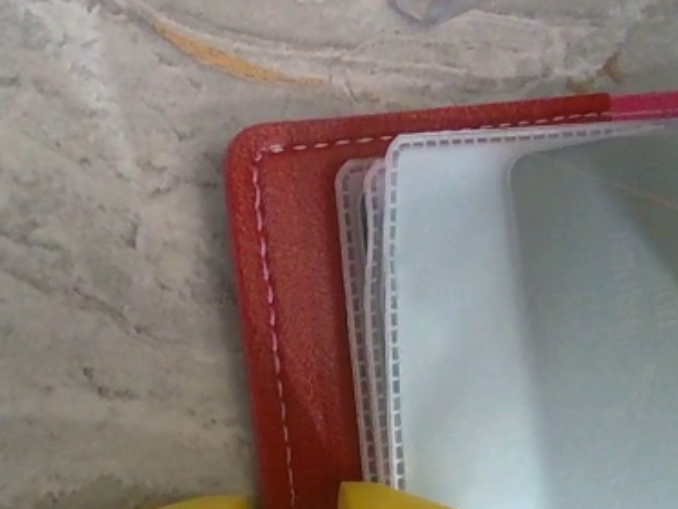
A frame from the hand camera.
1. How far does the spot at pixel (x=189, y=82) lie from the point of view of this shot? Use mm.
88
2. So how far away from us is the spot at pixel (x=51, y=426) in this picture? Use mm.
82
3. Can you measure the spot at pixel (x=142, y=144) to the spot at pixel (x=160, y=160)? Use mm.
3
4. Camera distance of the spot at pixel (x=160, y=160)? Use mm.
86
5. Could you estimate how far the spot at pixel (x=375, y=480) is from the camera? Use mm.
93
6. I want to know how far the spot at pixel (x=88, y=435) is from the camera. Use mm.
83
